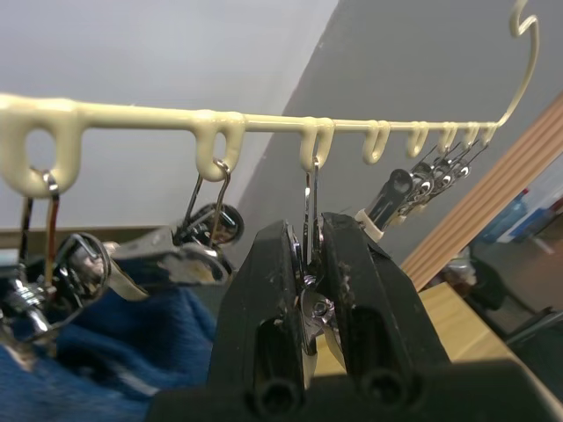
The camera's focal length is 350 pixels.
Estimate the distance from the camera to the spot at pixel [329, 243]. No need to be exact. 3 inches.
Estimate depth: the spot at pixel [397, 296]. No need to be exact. Depth: 3 inches.
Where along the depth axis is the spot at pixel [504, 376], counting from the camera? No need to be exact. It's about 2 inches away.
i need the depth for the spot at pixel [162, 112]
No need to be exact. About 4 inches.
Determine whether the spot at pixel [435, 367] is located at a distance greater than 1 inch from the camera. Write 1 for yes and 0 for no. 1
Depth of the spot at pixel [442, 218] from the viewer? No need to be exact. Somewhere near 19 inches.
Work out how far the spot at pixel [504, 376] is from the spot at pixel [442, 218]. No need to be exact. Looks like 19 inches.
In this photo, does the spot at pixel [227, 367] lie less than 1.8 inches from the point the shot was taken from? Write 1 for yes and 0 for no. 0
